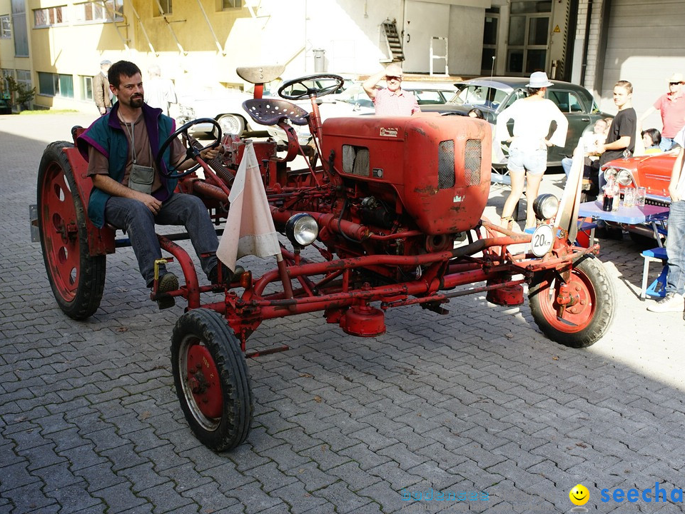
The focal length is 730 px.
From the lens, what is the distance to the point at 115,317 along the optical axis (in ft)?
17.8

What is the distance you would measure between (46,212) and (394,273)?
114 inches

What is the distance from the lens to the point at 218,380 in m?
3.47

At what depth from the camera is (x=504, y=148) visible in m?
11.2

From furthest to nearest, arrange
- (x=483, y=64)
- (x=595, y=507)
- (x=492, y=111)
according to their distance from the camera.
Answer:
1. (x=483, y=64)
2. (x=492, y=111)
3. (x=595, y=507)

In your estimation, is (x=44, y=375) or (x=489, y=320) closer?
(x=44, y=375)

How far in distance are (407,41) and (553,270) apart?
749 inches

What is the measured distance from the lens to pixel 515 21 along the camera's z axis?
24646 mm

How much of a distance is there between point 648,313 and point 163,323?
3730 mm

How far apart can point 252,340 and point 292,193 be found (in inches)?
45.2

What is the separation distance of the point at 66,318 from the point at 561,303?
3513mm

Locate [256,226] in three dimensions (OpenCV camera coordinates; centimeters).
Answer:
(-42, -15, 354)

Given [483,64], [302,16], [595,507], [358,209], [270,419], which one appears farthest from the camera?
[483,64]

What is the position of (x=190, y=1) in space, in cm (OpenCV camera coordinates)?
(-481, -809, 2313)

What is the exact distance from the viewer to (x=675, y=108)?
9380mm

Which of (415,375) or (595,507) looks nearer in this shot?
(595,507)

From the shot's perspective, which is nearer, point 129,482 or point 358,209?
point 129,482

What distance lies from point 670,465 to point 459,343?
5.86 feet

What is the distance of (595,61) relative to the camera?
16475 millimetres

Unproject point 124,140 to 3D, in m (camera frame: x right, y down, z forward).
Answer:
(-1.33, -0.71, 4.45)

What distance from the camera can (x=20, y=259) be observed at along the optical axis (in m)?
6.91

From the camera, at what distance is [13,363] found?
454 cm

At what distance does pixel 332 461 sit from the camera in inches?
137
